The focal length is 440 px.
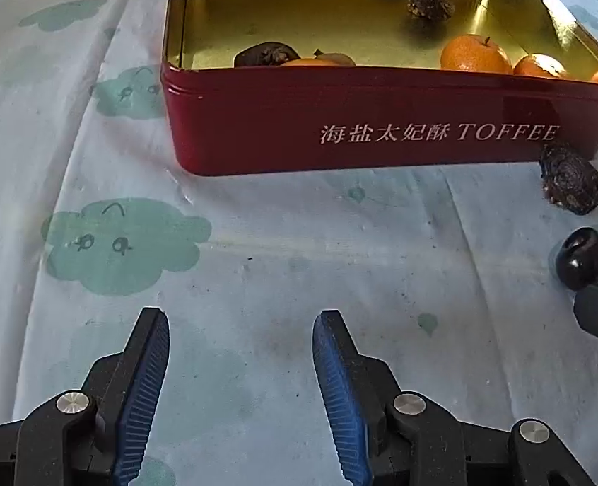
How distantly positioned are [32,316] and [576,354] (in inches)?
8.21

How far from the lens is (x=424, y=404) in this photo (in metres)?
0.082

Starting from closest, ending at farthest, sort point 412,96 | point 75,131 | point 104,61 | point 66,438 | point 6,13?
point 66,438, point 412,96, point 75,131, point 104,61, point 6,13

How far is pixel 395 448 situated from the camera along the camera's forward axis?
73 mm

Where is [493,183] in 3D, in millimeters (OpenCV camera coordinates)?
(92, -26, 188)

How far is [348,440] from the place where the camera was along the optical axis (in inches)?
3.22

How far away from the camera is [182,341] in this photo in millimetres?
138

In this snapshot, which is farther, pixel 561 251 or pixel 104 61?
pixel 104 61

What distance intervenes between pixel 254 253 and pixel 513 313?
0.103 m

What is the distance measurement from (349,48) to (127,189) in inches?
6.07

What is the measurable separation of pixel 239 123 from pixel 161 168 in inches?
1.73

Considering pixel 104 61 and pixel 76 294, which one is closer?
pixel 76 294

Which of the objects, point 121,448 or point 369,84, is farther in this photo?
point 369,84

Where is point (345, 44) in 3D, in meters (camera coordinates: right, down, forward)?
(0.030, -0.116, 0.240)

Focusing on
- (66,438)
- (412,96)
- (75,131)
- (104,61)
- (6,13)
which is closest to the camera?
(66,438)

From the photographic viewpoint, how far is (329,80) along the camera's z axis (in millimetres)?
145

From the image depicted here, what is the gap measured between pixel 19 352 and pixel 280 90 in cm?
13.2

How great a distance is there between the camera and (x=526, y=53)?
10.31 inches

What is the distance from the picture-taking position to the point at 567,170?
16.4cm

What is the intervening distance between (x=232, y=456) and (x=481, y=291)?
0.351ft

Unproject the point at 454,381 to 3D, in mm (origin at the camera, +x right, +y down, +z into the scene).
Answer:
(54, 48, 138)

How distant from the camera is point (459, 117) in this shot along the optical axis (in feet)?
0.550

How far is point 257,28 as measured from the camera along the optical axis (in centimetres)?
24.3
